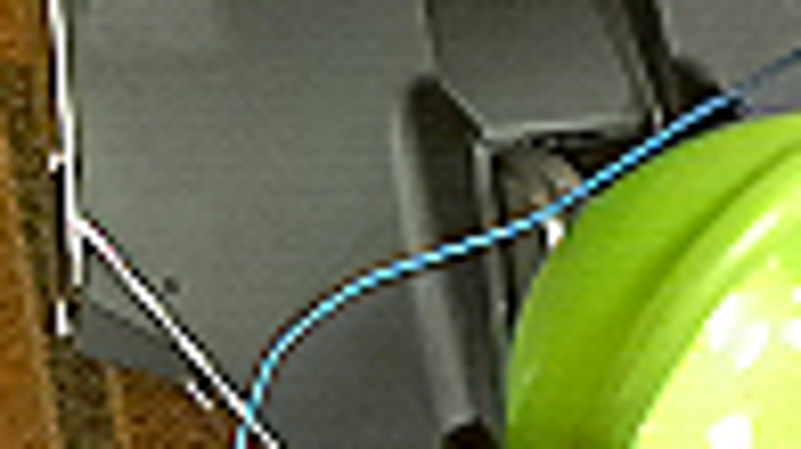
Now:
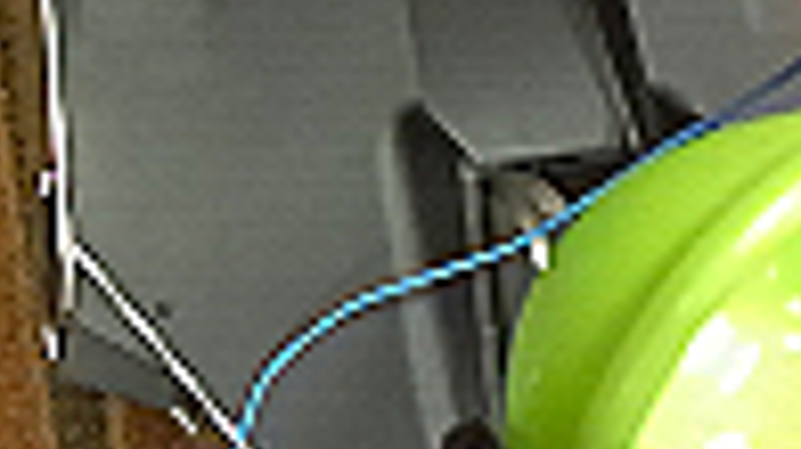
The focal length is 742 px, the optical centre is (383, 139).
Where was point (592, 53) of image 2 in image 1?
[615, 26]
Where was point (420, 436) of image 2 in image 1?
[429, 410]
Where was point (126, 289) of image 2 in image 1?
[134, 265]
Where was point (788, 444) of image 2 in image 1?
[786, 446]
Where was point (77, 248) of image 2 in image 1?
[85, 225]
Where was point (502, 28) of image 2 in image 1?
[519, 0]
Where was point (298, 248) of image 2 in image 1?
[307, 225]
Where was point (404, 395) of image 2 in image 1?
[414, 373]
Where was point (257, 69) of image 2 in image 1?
[266, 43]
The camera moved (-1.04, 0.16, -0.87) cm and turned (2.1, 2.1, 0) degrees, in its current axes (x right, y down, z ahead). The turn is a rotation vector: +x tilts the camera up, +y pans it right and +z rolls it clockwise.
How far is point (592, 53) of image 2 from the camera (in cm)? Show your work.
In image 1: (615, 26)
Lens distortion: small
Without the rotation = (615, 26) rotated by (-2.1, -2.1, 0) degrees = (584, 55)
Parallax in x = 584 - 592 = -8 px, too small to triangulate
Estimated depth ≈ 60.7 cm
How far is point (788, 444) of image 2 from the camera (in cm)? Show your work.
In image 1: (786, 446)
Lens distortion: small
Without the rotation = (786, 446) rotated by (-2.1, -2.1, 0) degrees = (757, 472)
Parallax in x = 757 - 788 = -31 px
Pixels from centre = 757 - 383 = 374 px
Depth = (focal length × move right - pixels from centre × move ahead) / parallax = (742 × (-1.04) - 374 × (-0.87)) / (-31) = (-771.68 - (-325.38)) / (-31) = -446.3 / (-31) = 14.4 cm
